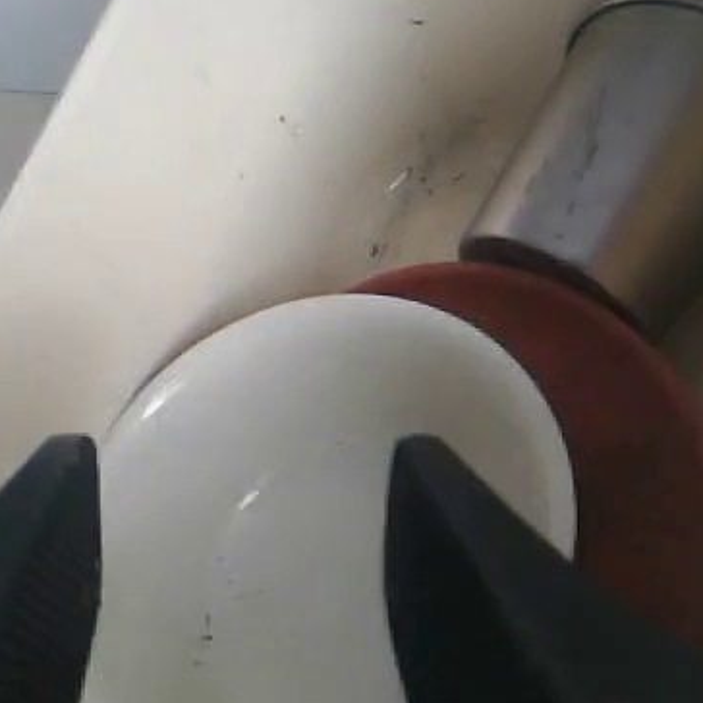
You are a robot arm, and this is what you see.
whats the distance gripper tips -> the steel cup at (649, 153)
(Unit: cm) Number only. 18.5
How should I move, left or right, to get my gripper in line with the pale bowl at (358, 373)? right
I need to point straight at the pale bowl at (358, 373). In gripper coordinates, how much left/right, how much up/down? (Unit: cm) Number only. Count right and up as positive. (3.2, -5.1)
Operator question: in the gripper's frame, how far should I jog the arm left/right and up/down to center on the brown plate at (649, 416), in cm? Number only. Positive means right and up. (9.6, -4.3)
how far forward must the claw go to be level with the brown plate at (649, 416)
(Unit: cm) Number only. 9.4
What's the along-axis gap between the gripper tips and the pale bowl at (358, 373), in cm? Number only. 12.9
